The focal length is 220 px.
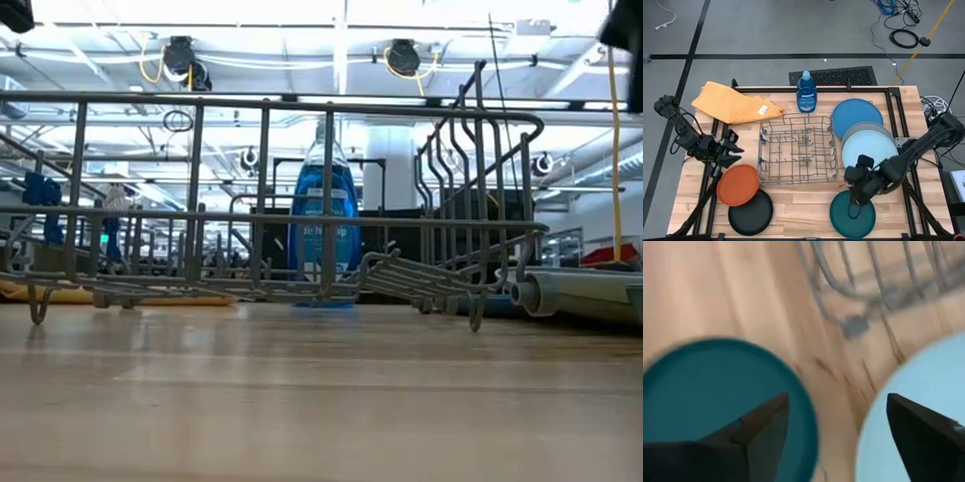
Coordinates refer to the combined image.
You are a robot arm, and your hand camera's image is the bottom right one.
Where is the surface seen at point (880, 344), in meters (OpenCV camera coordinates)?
(0.085, -0.018, 0.234)

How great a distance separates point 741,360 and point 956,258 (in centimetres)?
26.3

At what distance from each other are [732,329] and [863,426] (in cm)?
17.6

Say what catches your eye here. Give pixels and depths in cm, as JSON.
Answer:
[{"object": "light blue plate", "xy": [951, 381], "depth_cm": 22.7}, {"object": "dark teal plate", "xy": [703, 388], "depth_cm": 24.4}]

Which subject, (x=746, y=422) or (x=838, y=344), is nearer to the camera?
(x=746, y=422)

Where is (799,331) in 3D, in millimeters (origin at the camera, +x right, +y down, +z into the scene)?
(-4, -33, 242)

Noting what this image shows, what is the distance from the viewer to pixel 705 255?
10.04 inches

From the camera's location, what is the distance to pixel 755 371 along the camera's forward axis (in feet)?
0.781

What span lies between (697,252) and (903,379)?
270 mm

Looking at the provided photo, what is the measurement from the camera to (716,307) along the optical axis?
0.252m

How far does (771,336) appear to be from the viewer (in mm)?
245

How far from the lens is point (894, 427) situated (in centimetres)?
9.2

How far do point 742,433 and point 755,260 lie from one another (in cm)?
23.3

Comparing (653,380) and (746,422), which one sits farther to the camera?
(653,380)

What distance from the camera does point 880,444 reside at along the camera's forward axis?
220 millimetres

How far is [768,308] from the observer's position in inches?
9.70

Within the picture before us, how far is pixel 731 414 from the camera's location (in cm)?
24.3
